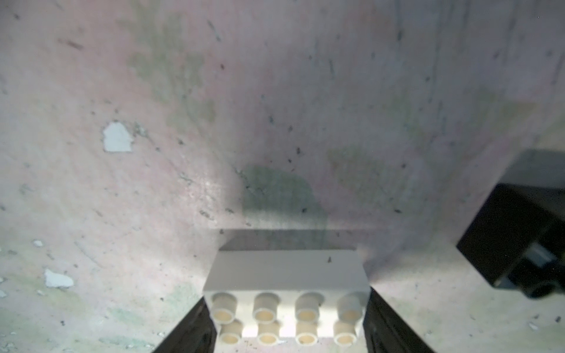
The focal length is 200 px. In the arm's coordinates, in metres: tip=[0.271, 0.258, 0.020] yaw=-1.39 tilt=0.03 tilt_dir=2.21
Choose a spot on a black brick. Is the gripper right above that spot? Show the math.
Black brick: at (519, 244)
Going straight down, the gripper lands at: (286, 295)
Offset right in the image ≈ 0.079 m
Offset up in the image ≈ 0.042 m
Image right, in the arm's axes = (cos(yaw), sin(yaw)) = (cos(-1.39), sin(-1.39)) = (0.180, -0.984)
Image up, in the arm's axes = (-sin(yaw), cos(yaw)) = (0.984, 0.180)
Move = offset right * image right + offset up * image up = 0.079 * (0.180, -0.984) + 0.042 * (0.984, 0.180) = (0.056, -0.070) m
Goal = tip + move = (0.271, 0.258) + (0.056, -0.070) = (0.327, 0.188) m
Length of the move = sqrt(0.056^2 + (-0.070)^2) = 0.090 m
Lined up (within 0.02 m)? 0.090 >= 0.02, so no
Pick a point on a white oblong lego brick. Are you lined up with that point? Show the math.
White oblong lego brick: at (287, 275)
Going straight down, the gripper lands at: (286, 295)
Offset right in the image ≈ 0.000 m
Offset up in the image ≈ 0.021 m
Image right, in the arm's axes = (cos(yaw), sin(yaw)) = (cos(-1.39), sin(-1.39)) = (0.180, -0.984)
Image up, in the arm's axes = (-sin(yaw), cos(yaw)) = (0.984, 0.180)
Move = offset right * image right + offset up * image up = 0.000 * (0.180, -0.984) + 0.021 * (0.984, 0.180) = (0.021, 0.004) m
Goal = tip + move = (0.271, 0.258) + (0.021, 0.004) = (0.292, 0.262) m
Length of the move = sqrt(0.021^2 + 0.004^2) = 0.021 m
Lined up (within 0.02 m)? 0.021 >= 0.02, so no
